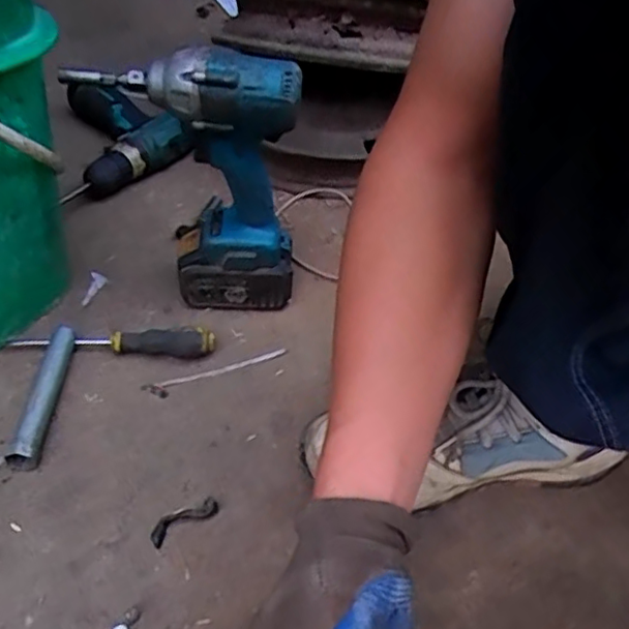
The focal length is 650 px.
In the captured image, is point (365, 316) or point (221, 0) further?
point (221, 0)

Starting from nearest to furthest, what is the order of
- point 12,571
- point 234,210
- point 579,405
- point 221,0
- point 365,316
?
1. point 365,316
2. point 579,405
3. point 12,571
4. point 234,210
5. point 221,0

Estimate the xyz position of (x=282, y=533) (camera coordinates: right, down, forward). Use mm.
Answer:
(-25, 171, 503)

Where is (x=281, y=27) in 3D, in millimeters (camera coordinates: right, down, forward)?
(-36, -319, 721)

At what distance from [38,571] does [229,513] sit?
141mm

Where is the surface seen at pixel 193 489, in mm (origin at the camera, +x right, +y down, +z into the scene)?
(-97, 141, 519)

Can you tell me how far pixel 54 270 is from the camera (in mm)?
642

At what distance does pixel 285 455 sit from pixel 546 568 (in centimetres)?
22.4

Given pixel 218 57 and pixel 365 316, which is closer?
pixel 365 316

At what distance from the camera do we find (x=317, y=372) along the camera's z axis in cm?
61.2

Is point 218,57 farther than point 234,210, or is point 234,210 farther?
point 234,210

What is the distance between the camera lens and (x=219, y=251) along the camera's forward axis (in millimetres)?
617

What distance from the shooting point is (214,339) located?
0.609 m

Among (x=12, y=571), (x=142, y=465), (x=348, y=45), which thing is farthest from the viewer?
(x=348, y=45)

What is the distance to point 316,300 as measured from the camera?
0.681 metres

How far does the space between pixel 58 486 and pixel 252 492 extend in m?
0.154

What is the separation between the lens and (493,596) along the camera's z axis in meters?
0.479

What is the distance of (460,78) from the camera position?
1.063 ft

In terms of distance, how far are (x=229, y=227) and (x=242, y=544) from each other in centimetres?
29.1

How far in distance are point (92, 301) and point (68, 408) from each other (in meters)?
0.135

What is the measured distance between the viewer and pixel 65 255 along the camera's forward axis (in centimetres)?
65.8

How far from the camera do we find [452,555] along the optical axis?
50.1 cm

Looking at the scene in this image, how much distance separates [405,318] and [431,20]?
0.500 feet
